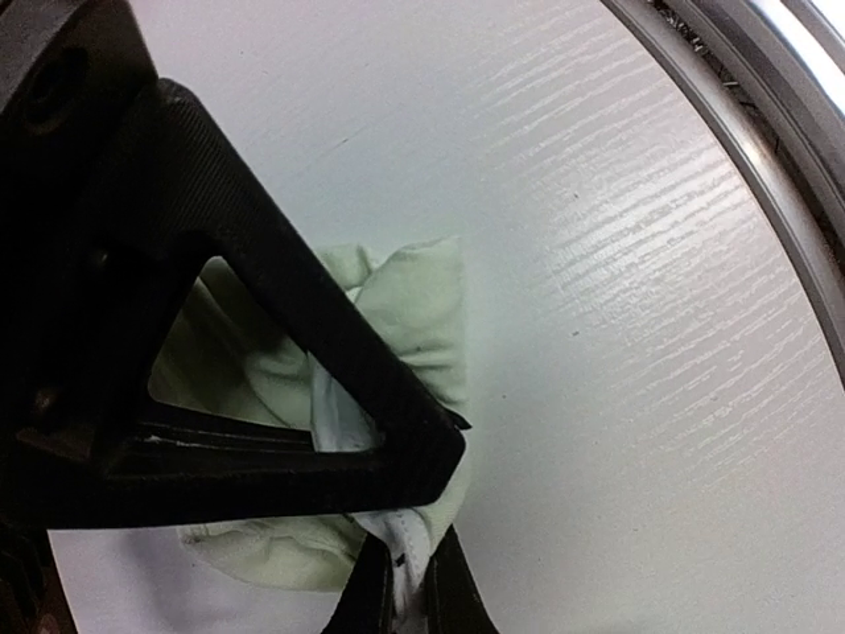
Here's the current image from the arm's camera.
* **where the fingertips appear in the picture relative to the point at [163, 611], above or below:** above
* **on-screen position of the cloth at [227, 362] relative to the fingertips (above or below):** above
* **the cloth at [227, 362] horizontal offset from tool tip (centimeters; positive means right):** -5
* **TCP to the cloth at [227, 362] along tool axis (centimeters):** 3
